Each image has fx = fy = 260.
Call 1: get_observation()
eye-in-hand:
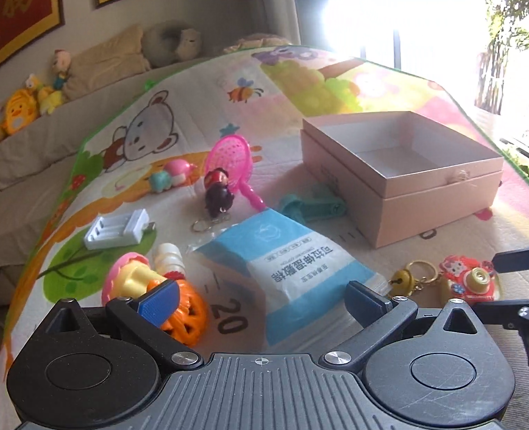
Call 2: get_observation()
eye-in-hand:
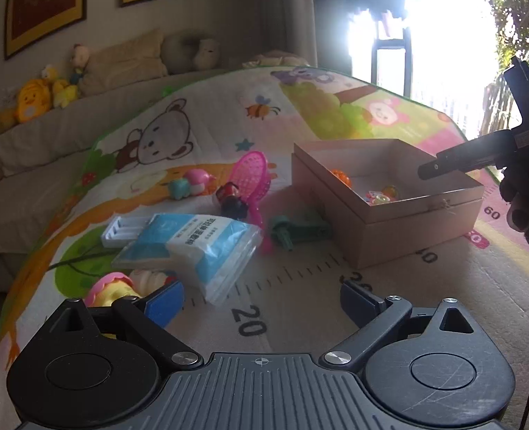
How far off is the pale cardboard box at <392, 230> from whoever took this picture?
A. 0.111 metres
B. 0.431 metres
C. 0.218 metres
C. 0.218 metres
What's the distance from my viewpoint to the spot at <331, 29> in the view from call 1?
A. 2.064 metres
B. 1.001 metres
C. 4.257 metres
B. 1.001 metres
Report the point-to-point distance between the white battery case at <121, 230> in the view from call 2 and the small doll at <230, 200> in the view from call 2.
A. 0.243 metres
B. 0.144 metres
B. 0.144 metres
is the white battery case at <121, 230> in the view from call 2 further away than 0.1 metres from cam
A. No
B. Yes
B. Yes
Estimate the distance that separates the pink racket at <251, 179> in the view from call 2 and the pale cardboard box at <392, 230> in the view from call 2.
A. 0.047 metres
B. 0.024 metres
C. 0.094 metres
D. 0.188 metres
D. 0.188 metres
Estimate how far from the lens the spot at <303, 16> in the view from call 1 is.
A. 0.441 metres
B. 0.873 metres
B. 0.873 metres
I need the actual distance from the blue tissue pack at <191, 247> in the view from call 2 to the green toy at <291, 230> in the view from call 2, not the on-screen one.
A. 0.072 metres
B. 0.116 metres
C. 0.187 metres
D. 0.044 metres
B. 0.116 metres
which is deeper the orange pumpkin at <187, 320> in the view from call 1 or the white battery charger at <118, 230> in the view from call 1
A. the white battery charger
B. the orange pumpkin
A. the white battery charger
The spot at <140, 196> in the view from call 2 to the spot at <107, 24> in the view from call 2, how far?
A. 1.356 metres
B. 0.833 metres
A. 1.356 metres
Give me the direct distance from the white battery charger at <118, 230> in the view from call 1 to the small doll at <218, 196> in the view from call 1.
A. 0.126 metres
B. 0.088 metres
A. 0.126 metres
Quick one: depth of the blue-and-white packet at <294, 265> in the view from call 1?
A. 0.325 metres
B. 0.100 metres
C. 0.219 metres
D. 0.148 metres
D. 0.148 metres
